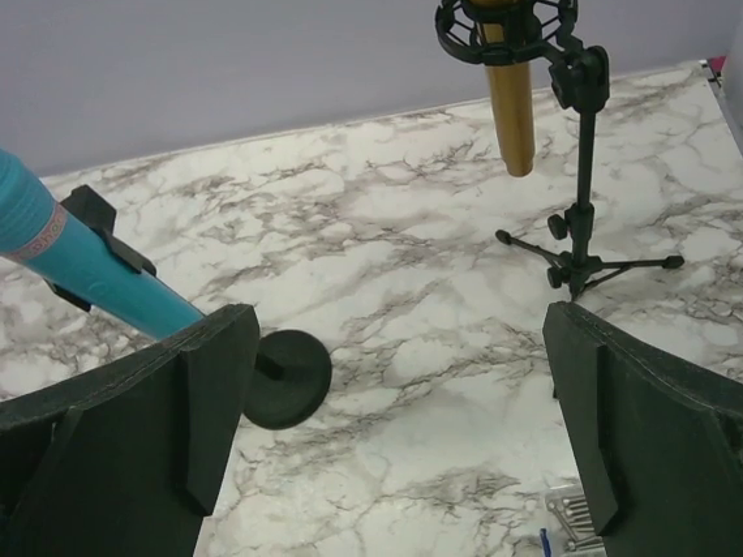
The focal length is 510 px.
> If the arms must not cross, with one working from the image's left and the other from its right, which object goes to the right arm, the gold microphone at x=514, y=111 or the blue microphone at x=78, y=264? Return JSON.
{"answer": "the gold microphone"}
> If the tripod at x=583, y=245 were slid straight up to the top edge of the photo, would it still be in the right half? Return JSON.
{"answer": "yes"}
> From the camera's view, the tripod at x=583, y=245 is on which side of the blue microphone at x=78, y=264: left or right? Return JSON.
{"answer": "right"}
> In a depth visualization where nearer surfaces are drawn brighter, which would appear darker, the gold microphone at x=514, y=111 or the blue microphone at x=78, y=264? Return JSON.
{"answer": "the gold microphone"}
